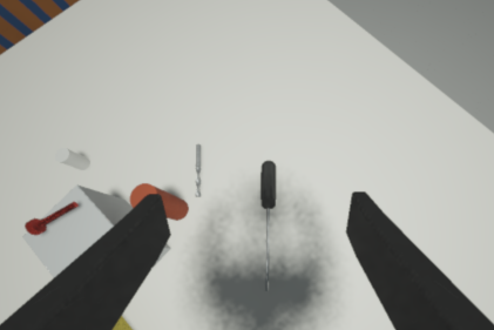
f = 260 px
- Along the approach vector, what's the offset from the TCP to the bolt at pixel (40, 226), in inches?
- 3.5in
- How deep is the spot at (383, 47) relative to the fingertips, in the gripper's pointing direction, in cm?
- 28.2cm
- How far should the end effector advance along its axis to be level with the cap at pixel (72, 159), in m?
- 0.190m
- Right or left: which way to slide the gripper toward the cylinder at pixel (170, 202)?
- Left
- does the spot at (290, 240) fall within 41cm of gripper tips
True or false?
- True
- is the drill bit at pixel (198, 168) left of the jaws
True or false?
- True
